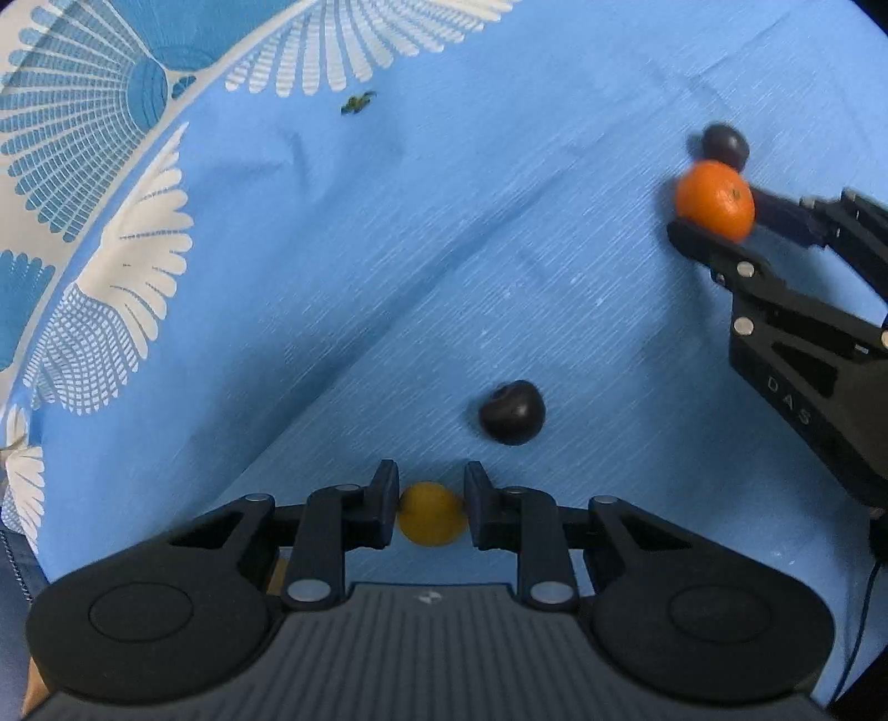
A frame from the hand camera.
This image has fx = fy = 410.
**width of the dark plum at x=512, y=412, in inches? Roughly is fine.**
Somewhere near 1 in.

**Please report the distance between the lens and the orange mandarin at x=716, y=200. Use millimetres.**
Estimated at 130 mm.

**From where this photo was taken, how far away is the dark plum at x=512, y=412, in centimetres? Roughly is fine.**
The camera is 15 cm from the dark plum at x=512, y=412.

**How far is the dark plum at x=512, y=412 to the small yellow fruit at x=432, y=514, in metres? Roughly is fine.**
Roughly 0.05 m.

